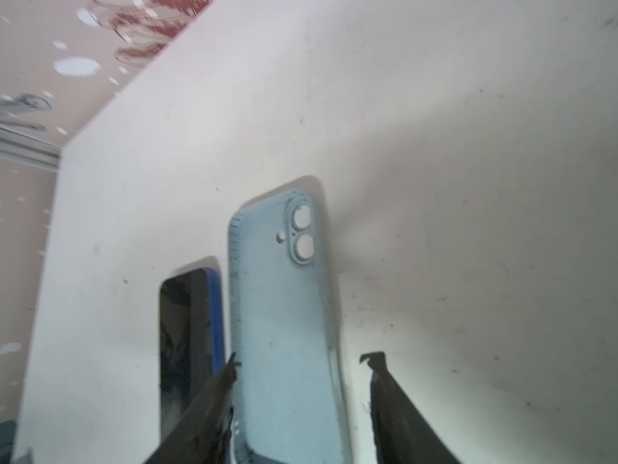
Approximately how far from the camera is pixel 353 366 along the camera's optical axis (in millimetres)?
134

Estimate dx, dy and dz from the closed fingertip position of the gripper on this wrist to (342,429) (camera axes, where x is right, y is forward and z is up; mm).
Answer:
(20, 37, -43)

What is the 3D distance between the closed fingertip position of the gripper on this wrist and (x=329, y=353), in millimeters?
50

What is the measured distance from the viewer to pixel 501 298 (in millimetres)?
106

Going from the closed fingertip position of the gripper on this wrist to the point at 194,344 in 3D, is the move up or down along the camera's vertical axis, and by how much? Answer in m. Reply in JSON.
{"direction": "down", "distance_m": 0.028}

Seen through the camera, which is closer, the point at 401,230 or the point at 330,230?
the point at 401,230

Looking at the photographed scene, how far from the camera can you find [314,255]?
0.15 meters

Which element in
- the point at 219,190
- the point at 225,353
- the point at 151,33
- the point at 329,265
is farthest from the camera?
the point at 151,33

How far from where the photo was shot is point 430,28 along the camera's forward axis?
0.14 metres

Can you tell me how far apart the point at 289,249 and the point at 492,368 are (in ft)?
0.36

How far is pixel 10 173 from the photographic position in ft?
1.56

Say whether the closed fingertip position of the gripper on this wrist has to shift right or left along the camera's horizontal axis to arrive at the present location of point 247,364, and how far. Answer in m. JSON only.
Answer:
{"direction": "left", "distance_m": 0.037}

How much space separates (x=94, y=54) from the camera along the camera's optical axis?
330 millimetres

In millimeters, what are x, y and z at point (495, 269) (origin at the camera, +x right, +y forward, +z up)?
(76, 108, -14)

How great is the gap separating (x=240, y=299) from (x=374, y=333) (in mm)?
96

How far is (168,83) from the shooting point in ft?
0.95

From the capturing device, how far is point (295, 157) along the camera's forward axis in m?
0.17

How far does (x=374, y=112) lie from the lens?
0.482 feet

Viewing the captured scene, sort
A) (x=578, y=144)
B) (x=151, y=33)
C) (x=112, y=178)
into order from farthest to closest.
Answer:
(x=112, y=178) → (x=151, y=33) → (x=578, y=144)

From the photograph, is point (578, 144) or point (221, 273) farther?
point (221, 273)

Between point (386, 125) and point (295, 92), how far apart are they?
75 millimetres

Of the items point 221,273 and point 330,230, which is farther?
point 221,273

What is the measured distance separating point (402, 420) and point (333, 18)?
207mm

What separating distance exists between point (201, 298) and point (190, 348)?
36 mm

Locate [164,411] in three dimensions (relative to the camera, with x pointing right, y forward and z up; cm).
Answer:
(-11.3, 20.1, -13.0)

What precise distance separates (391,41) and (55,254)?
0.56 metres

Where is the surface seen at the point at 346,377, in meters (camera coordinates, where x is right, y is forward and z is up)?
(0.019, 0.135, -0.069)
